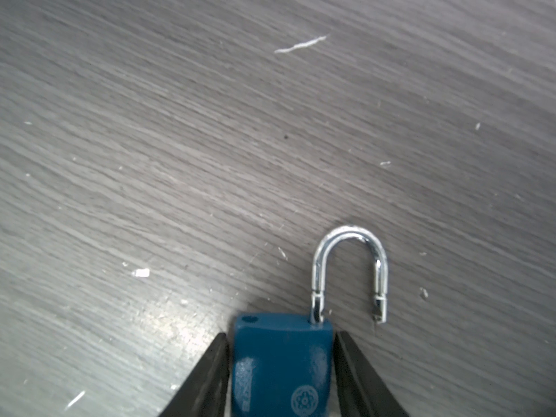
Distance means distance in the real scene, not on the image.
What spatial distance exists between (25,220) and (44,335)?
0.158 feet

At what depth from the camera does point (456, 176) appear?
0.098 m

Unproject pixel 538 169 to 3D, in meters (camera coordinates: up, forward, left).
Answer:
(0.016, 0.097, -0.111)

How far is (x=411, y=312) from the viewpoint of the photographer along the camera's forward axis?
96 millimetres

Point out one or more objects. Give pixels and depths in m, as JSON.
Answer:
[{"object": "dark wood tabletop", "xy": [180, 144], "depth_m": 0.104}, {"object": "blue padlock", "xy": [281, 360], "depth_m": 0.083}]

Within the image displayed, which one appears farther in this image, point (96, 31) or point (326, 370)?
point (96, 31)

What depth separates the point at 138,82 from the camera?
107 mm

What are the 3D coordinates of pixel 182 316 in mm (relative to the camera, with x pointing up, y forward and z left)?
(-43, 100, 40)

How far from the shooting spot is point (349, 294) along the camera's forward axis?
0.319 feet

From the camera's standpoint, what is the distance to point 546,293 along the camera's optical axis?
9.4cm

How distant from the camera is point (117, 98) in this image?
107 millimetres

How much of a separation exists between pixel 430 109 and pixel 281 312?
104 millimetres

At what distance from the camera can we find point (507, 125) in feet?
0.323

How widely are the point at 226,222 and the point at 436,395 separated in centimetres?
11.1

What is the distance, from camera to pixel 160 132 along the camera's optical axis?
0.344 ft

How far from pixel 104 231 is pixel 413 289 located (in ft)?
0.442

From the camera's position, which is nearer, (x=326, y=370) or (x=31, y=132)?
(x=326, y=370)
